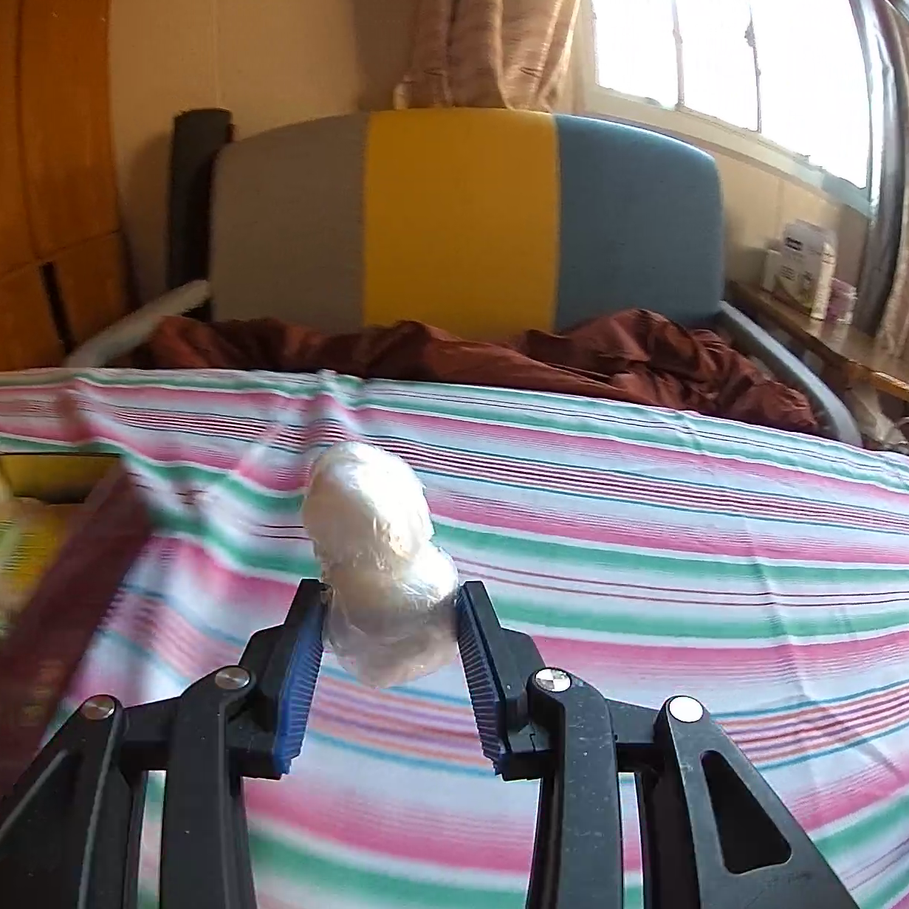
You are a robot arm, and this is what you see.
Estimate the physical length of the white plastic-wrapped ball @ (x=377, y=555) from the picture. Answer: 69 millimetres
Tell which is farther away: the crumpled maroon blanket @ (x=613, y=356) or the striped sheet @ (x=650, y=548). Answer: The crumpled maroon blanket
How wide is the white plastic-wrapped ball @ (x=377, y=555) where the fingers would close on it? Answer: 32 millimetres
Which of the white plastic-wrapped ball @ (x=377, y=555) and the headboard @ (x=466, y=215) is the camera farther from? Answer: The headboard
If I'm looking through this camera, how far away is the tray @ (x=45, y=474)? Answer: 245 millimetres
